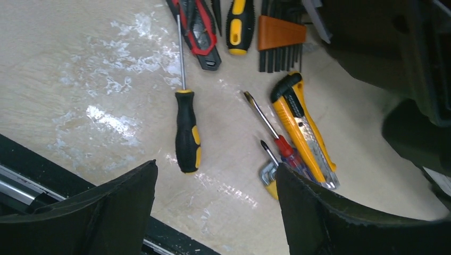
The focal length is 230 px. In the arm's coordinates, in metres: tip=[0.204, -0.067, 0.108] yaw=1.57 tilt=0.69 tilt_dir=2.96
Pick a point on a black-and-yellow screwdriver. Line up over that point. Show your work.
Black-and-yellow screwdriver: pixel (186, 133)
Where the gripper would land: (206, 136)
Error right in the image ≈ -0.020 m
Error up in the image ≈ 0.009 m
Image right, in the arm's axes = (cos(yaw), sin(yaw)) = (cos(1.57), sin(1.57)) = (0.001, 1.000)
Image up, in the arm's axes = (-sin(yaw), cos(yaw)) = (-1.000, 0.001)
Move = error right × image right + error up × image up = -0.020 × (0.001, 1.000) + 0.009 × (-1.000, 0.001) = (-0.009, -0.020) m
New position = tip + move = (0.204, -0.067) + (-0.009, -0.020) = (0.195, -0.087) m
Distance to move = √((-0.009)² + (-0.020)²) = 0.022 m
Already lined up (within 0.02 m)? 0.022 ≥ 0.02, so no
